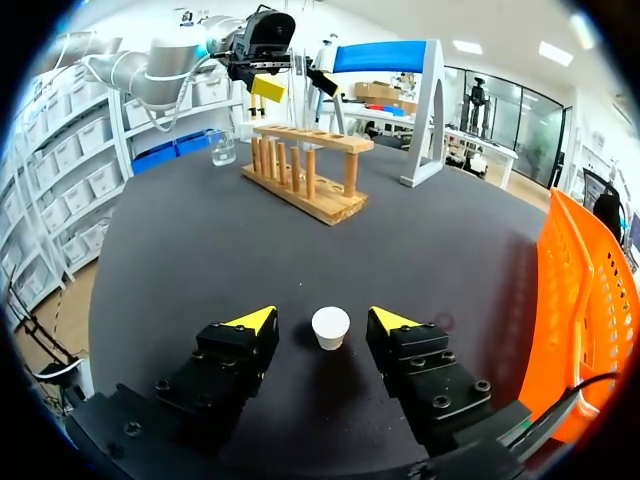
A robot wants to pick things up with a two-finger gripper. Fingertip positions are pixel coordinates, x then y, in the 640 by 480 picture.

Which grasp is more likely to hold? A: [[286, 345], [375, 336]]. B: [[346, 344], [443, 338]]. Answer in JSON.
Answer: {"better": "A", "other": "finger_hits_object"}

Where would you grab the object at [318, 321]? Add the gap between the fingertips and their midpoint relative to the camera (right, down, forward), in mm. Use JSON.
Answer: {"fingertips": [[297, 335], [364, 336]], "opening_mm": 43, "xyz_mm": [4, 66, 123]}

